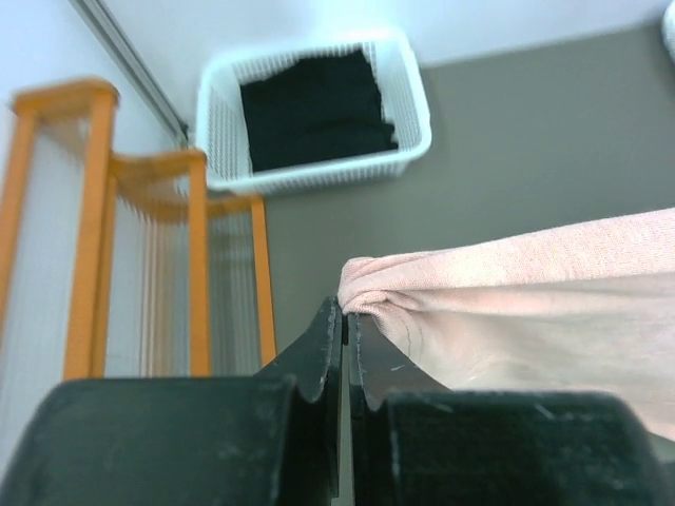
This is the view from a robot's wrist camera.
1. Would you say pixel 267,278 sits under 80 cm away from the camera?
Yes
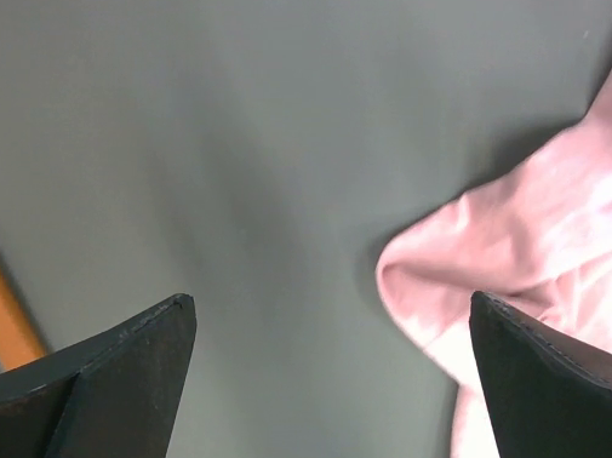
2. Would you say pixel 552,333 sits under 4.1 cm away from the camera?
No
